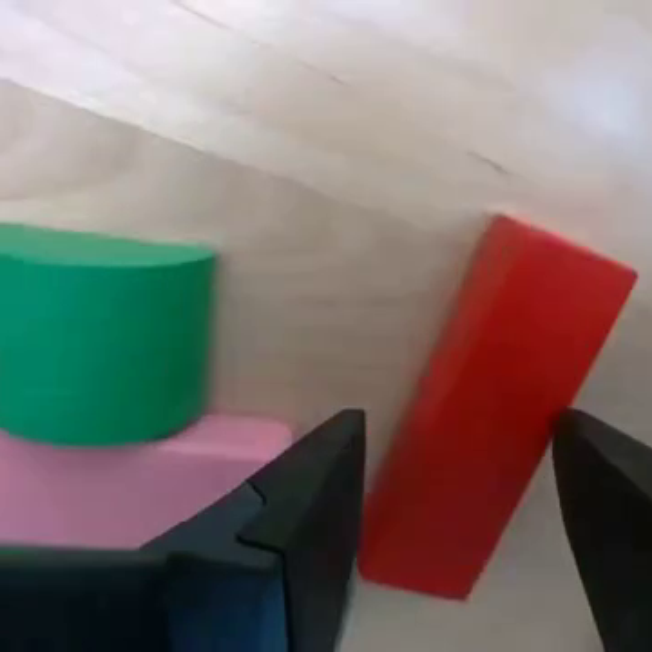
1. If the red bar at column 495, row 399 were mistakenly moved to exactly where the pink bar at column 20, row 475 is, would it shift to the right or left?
Left
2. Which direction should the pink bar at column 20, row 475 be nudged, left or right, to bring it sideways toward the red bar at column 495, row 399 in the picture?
Right
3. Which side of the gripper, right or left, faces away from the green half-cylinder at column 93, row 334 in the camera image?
Right
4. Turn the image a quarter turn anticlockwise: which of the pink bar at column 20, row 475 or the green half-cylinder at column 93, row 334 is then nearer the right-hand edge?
The pink bar
